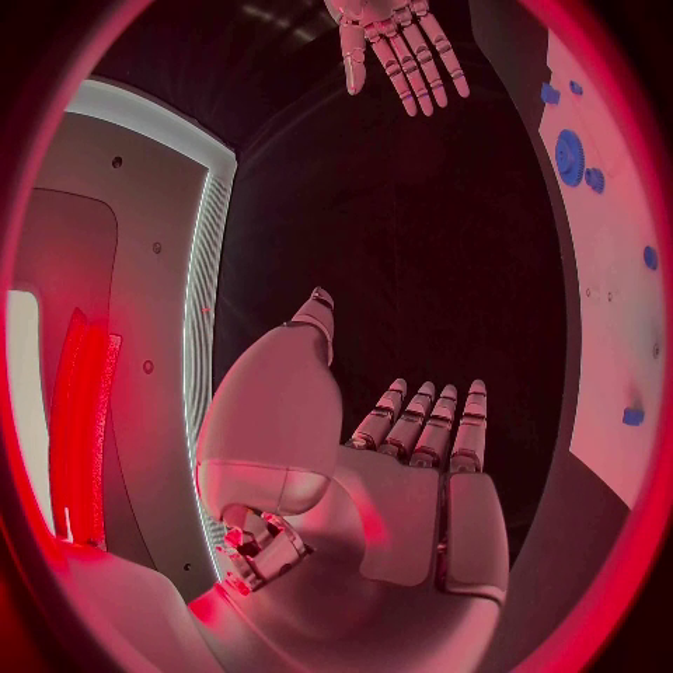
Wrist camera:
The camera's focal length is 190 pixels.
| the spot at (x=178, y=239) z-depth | 1024 millimetres |
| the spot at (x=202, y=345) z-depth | 1157 millimetres |
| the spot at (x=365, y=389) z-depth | 559 millimetres |
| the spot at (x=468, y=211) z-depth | 404 millimetres |
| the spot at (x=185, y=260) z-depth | 1070 millimetres |
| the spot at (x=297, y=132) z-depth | 824 millimetres |
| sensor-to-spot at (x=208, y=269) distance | 1187 millimetres |
